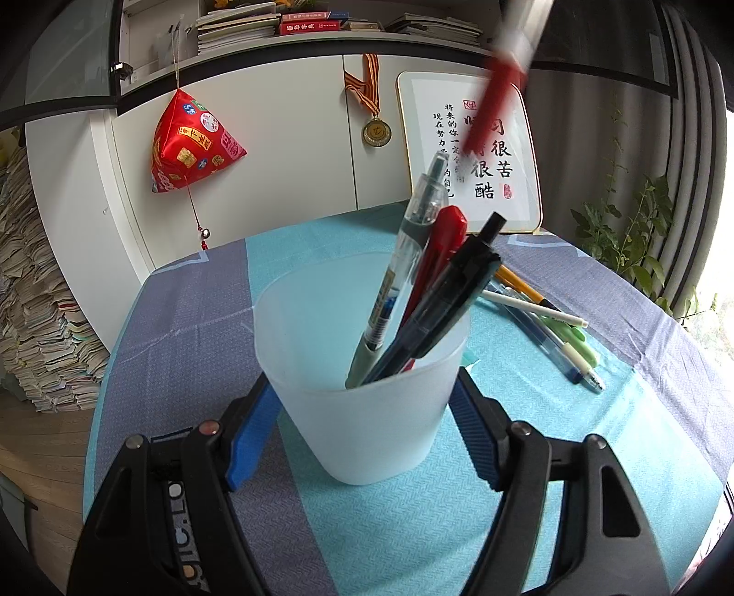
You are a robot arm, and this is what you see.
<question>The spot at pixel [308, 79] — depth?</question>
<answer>Around 0.434 m</answer>
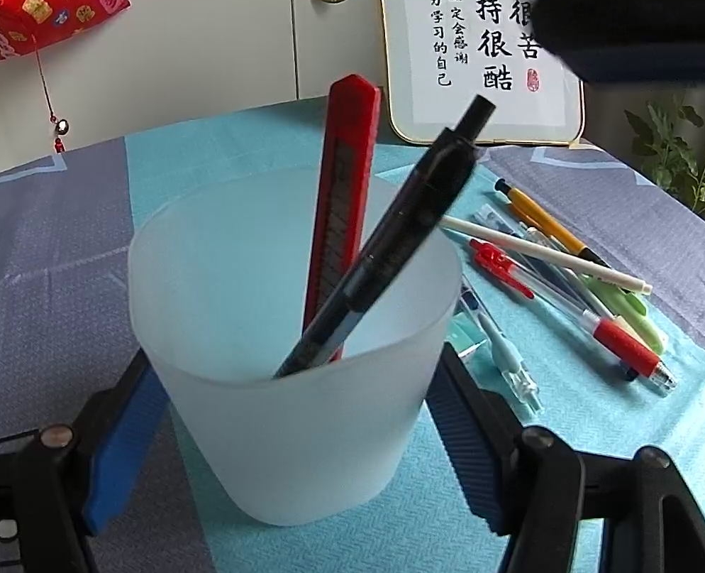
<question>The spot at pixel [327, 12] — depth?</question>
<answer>Around 0.542 m</answer>
